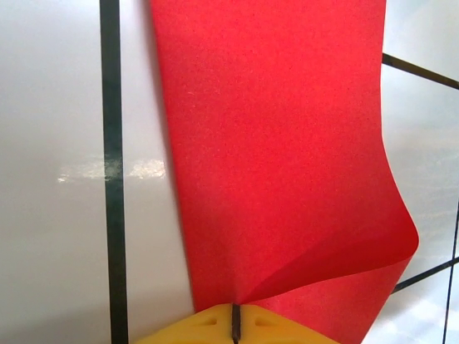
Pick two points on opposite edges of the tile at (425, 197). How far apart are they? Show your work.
Physical size ~ 9.7 cm
Edges: (425, 80), (425, 270)
Size in pixels = 270 - 80 = 190 px
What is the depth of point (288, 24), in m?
0.094
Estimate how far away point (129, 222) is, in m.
0.075
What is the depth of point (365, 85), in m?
0.120
